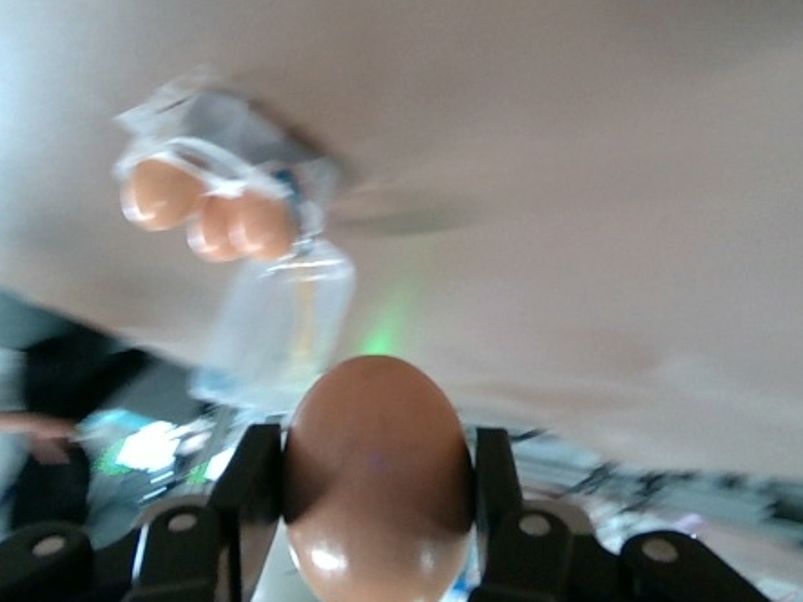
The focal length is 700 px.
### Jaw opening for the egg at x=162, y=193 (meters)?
Somewhere near 0.036 meters.

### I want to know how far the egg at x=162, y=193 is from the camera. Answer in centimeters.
I'd estimate 37.8 centimeters.

